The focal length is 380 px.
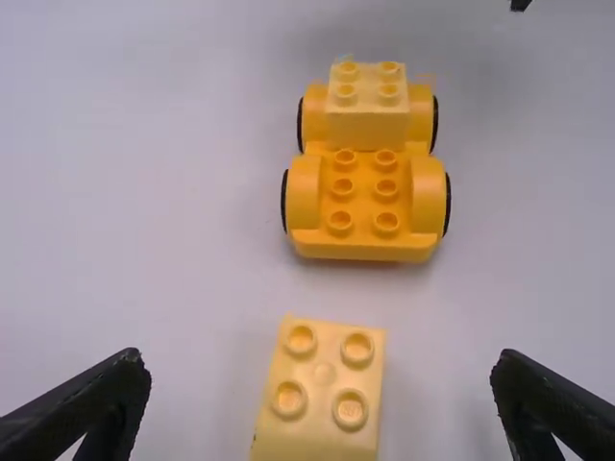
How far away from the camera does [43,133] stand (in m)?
0.21

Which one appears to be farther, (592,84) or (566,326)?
(592,84)

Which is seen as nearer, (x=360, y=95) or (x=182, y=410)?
(x=182, y=410)

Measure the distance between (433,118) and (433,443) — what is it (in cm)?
12.2

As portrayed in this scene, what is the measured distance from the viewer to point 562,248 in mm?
147

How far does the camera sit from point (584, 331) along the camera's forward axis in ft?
0.42

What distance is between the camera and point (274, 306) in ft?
0.46

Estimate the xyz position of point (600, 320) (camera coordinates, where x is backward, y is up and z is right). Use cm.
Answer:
(-12.9, -3.0, 9.9)

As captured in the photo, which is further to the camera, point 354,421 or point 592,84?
point 592,84

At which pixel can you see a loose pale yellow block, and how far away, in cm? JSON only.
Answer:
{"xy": [322, 394], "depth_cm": 10.2}

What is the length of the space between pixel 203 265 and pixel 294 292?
0.04 metres

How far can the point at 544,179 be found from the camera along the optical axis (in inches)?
6.62

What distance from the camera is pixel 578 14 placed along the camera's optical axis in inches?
9.82

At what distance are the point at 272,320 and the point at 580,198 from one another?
0.460 feet

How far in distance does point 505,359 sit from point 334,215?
0.07 metres

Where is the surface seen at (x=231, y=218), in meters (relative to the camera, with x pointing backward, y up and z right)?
(-0.168, 0.007, -0.038)

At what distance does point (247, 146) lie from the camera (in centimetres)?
19.6

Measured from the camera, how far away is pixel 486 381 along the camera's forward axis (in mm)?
120
